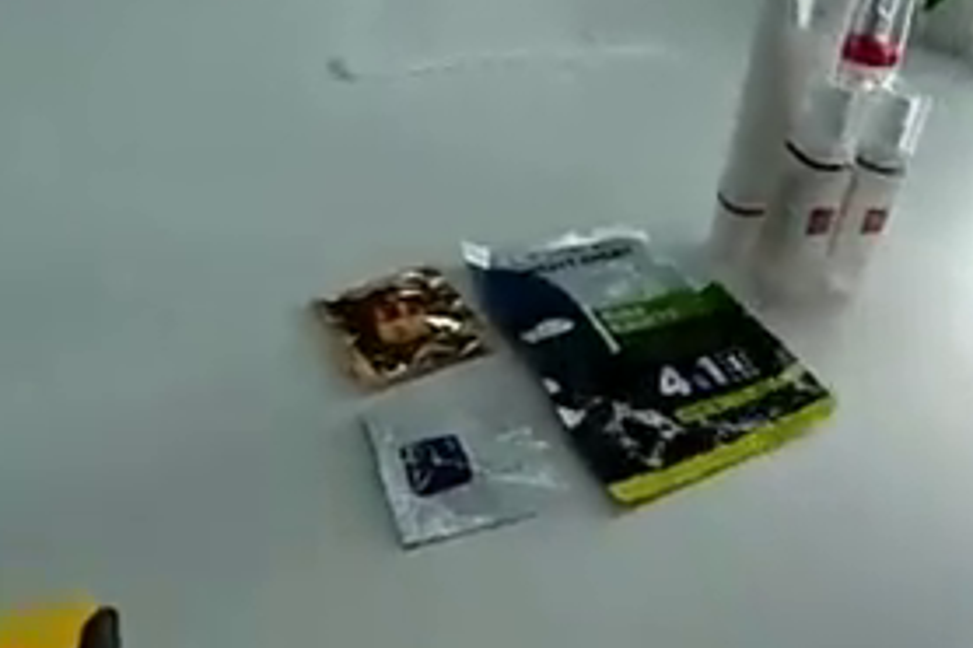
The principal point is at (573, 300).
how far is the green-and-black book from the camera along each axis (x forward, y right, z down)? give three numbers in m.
(0.315, 0.040, 0.033)

